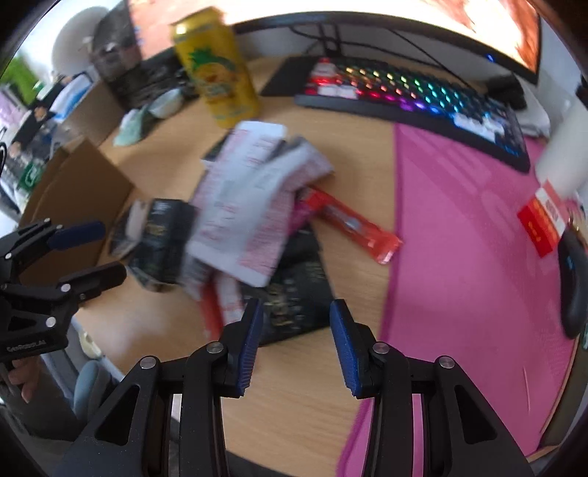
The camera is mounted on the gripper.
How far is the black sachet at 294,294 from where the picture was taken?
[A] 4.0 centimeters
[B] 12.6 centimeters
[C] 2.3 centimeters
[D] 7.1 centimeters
[B]
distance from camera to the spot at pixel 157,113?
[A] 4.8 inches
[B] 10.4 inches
[B]
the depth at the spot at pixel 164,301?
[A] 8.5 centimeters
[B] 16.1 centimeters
[B]
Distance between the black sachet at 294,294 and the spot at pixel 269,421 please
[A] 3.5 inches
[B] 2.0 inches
[A]
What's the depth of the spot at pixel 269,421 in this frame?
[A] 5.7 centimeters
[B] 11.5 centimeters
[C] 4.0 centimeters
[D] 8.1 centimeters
[B]
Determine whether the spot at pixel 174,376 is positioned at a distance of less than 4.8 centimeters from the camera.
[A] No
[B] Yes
[A]
